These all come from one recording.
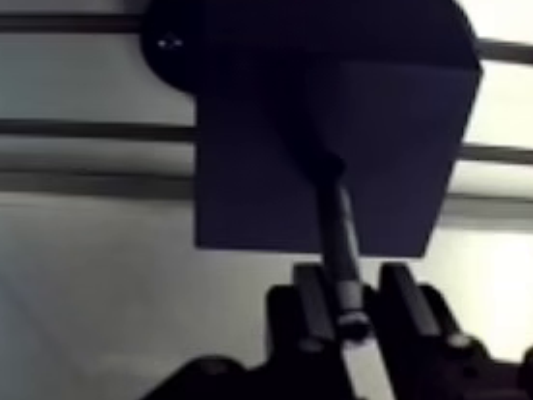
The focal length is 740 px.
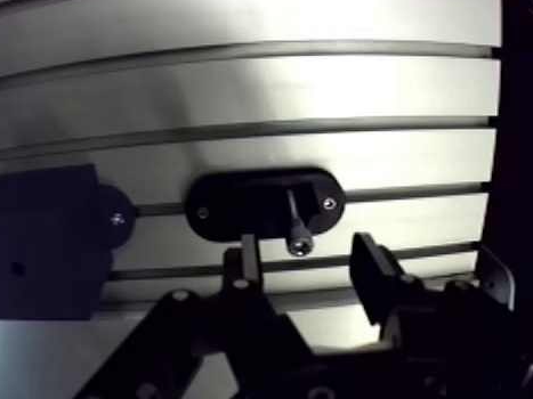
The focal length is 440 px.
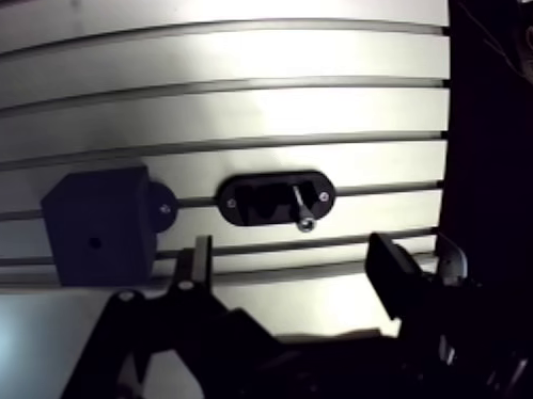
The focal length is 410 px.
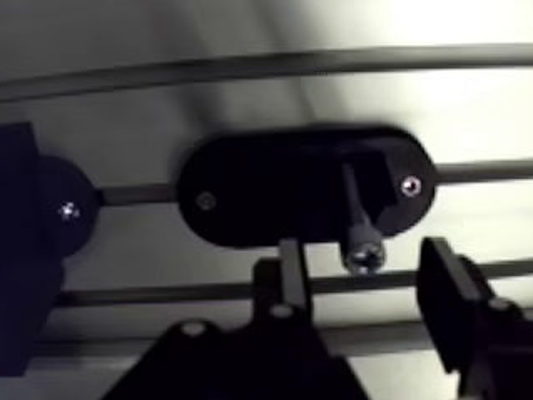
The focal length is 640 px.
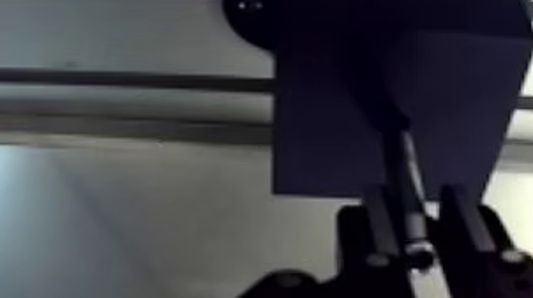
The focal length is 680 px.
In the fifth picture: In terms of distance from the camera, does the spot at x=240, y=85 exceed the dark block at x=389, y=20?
yep
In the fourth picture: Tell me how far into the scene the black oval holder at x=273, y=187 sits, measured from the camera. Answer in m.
0.247 m
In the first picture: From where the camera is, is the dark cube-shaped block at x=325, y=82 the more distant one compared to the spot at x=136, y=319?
nope
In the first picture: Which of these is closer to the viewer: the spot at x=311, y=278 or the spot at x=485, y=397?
the spot at x=485, y=397
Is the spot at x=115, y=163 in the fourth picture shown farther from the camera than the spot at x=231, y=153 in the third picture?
nope
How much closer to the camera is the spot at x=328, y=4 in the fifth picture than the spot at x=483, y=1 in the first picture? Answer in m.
0.059 m
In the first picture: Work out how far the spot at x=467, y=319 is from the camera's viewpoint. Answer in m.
0.363 m
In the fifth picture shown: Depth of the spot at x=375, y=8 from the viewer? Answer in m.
0.187 m
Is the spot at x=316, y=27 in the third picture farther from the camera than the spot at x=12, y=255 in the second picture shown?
yep
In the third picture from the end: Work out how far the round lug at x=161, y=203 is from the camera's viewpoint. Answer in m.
0.344 m
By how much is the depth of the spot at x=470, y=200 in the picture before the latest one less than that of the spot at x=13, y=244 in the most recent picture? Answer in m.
0.115 m
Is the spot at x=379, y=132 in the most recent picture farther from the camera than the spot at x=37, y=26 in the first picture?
nope
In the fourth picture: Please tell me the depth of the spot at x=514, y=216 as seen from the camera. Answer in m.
0.271 m
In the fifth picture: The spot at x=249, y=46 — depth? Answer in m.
0.277 m
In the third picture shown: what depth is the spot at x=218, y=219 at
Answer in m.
0.365 m
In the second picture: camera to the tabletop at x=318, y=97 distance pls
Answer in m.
0.267 m
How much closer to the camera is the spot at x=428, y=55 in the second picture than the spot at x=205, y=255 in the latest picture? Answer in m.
0.112 m
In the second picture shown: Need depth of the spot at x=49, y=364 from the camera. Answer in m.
0.326 m
